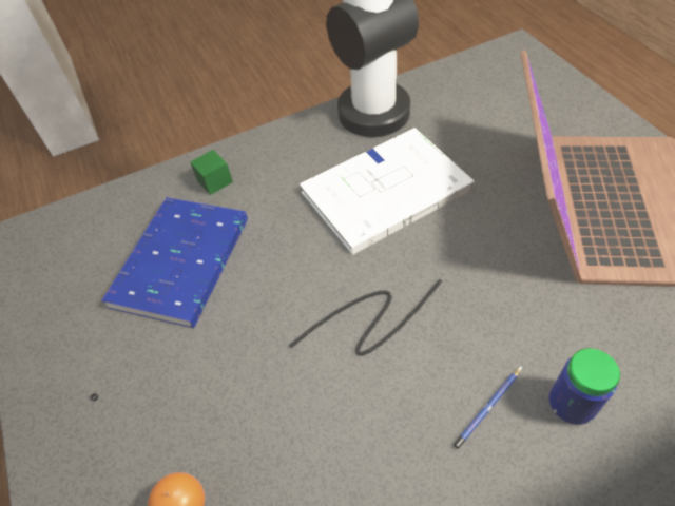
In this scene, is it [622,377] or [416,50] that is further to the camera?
[416,50]

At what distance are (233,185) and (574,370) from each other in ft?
2.120

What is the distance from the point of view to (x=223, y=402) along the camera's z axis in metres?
0.767

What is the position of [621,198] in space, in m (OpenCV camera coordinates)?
(0.465, -0.089, 0.918)

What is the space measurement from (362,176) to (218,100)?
1.504 meters

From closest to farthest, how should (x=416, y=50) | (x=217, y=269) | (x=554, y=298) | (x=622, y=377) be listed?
(x=622, y=377) < (x=554, y=298) < (x=217, y=269) < (x=416, y=50)

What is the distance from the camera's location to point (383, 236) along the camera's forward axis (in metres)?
0.917

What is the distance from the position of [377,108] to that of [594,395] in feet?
2.074

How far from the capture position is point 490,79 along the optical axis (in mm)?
1151

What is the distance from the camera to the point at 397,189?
37.63 inches

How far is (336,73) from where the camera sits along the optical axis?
92.75 inches

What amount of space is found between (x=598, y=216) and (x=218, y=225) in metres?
0.616

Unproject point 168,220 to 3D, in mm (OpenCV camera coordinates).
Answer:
(-286, -54, 949)

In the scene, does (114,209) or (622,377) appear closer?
(622,377)

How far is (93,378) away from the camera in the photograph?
0.803 metres

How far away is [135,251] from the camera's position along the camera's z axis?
913 millimetres

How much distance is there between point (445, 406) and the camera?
74.2 cm

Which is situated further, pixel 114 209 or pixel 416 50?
pixel 416 50

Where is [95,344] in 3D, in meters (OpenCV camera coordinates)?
(-0.361, 0.136, 0.837)

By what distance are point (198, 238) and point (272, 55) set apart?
1.765 metres

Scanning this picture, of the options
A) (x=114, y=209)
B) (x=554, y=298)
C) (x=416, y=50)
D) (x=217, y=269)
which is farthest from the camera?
(x=416, y=50)

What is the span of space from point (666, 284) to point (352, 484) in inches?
21.08

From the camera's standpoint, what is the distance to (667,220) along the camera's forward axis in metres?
0.885
